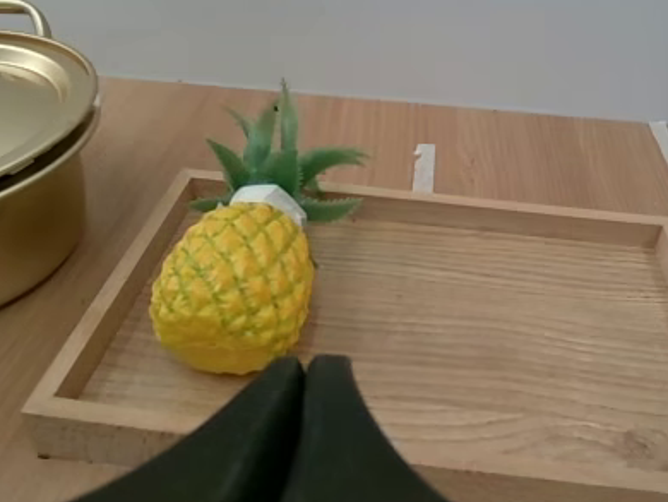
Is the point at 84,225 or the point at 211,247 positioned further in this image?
the point at 84,225

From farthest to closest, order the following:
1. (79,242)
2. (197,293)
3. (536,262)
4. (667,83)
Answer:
(667,83)
(79,242)
(536,262)
(197,293)

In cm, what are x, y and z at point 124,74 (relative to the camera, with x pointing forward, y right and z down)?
(50.8, -15.9, -13.5)

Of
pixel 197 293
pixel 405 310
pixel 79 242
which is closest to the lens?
pixel 197 293

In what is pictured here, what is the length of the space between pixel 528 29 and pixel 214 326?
1.039 ft

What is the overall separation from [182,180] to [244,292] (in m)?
0.14

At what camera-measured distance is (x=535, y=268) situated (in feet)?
1.06

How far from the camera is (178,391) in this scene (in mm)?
268

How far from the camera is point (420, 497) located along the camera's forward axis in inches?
2.73

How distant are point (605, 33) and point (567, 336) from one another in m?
0.24

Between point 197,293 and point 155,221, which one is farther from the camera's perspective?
point 155,221

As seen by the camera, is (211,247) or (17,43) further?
(17,43)

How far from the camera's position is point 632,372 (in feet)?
0.90

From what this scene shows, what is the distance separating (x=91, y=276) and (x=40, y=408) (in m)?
0.10

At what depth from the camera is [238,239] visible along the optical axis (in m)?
0.25

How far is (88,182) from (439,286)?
0.22m

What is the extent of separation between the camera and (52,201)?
11.93 inches

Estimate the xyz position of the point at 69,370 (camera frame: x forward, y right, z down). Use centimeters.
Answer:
(25.6, -9.7, 4.4)

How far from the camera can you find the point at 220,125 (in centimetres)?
45.2

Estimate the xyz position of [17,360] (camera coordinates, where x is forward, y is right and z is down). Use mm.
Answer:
(292, -132, 46)

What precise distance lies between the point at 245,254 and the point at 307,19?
0.27 metres

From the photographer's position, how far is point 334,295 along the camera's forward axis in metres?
0.31

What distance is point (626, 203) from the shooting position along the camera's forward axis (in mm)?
383
